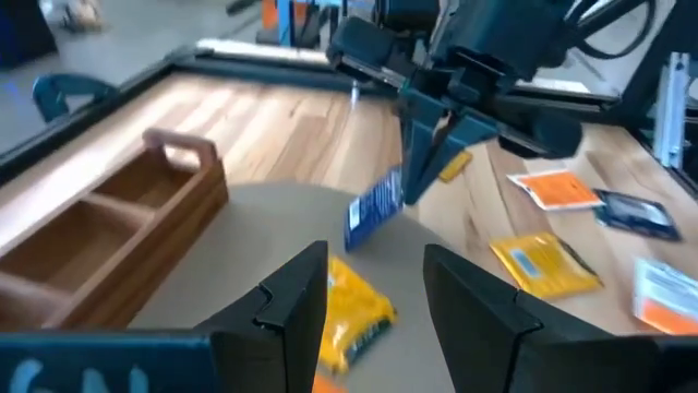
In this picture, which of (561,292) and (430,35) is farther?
(430,35)

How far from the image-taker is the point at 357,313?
26.3cm

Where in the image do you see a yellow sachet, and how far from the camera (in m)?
(351, 312), 0.264 m

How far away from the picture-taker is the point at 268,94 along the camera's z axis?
22.32 inches

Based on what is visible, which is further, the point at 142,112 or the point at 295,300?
the point at 142,112

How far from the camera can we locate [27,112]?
87.18 inches

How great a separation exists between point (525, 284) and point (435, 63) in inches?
7.78

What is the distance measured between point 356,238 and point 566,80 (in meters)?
0.611

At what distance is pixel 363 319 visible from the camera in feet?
0.854

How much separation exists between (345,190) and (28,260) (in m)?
0.266

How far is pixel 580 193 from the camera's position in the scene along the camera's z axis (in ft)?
1.345

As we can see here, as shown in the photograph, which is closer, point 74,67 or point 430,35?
point 430,35

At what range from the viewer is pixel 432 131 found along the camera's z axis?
0.256 metres

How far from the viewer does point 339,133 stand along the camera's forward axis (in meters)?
0.483

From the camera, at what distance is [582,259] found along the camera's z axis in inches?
13.08

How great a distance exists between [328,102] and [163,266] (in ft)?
1.202

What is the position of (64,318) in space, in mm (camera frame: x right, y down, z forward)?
(-167, 69, 204)

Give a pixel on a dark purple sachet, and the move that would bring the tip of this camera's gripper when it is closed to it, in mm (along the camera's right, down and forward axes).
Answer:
[374,210], offset (9, -11, 180)

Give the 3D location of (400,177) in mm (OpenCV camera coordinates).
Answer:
(38, -18, 272)
